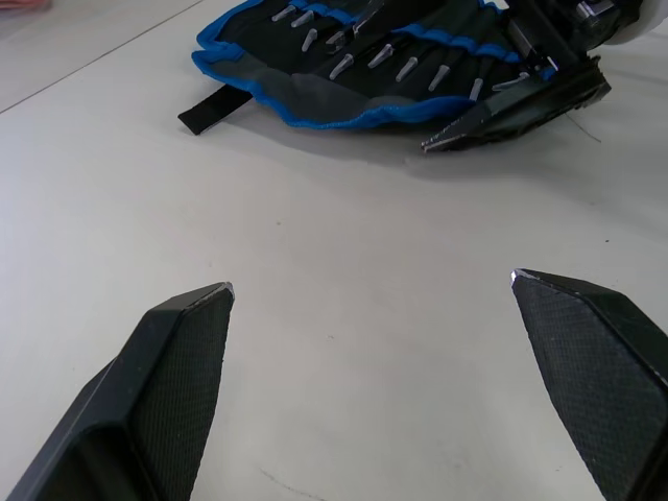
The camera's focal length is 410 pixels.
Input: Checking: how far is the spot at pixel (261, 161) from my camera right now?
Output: Roughly 9 inches
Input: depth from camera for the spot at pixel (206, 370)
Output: Roughly 3 inches
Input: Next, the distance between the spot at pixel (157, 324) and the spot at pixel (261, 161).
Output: Roughly 6 inches
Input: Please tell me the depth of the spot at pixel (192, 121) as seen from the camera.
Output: Roughly 9 inches
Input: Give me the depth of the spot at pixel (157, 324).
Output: Roughly 3 inches
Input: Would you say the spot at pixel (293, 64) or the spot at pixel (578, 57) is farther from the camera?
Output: The spot at pixel (293, 64)
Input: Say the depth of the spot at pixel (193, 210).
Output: Roughly 8 inches
